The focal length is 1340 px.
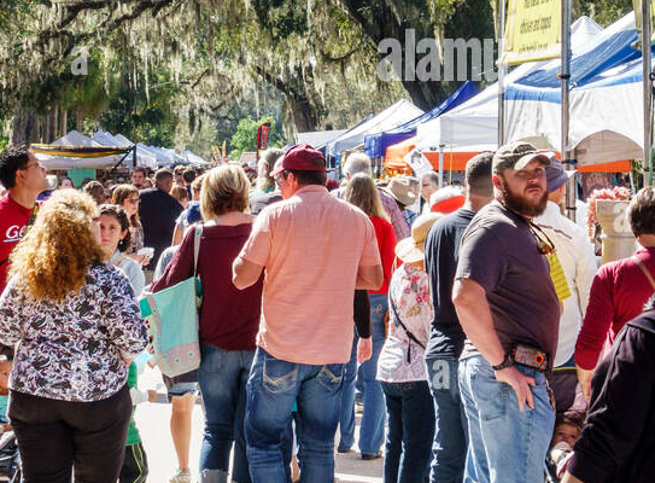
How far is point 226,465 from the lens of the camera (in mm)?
7196

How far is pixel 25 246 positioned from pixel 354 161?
11.6 ft

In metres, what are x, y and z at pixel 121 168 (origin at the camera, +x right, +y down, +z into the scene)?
(-5.55, -2.00, 36.74)

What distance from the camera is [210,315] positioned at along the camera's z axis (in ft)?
22.7

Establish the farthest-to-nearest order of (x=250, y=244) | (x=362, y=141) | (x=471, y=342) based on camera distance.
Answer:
1. (x=362, y=141)
2. (x=250, y=244)
3. (x=471, y=342)

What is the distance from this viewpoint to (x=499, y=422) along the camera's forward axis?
515cm

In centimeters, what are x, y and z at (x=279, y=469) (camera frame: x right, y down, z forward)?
(-23, 109, 664)

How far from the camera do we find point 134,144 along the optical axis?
4584 cm

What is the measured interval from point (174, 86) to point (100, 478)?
173ft

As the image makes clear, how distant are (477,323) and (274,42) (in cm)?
2229

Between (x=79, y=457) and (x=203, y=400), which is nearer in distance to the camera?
(x=79, y=457)

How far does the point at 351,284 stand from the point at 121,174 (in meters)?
26.5

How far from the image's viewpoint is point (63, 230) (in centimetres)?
540

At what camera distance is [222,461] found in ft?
23.5

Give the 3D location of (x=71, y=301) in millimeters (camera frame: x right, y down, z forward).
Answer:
(-1000, 228, 5411)

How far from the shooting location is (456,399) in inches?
243

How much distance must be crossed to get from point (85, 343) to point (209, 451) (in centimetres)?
195

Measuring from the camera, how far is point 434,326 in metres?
5.97

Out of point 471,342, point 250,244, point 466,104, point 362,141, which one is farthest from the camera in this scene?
point 362,141

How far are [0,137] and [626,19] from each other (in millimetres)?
47204

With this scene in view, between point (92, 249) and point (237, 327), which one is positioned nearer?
point (92, 249)

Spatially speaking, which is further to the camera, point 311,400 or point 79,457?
point 311,400

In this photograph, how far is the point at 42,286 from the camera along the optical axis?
5.37m
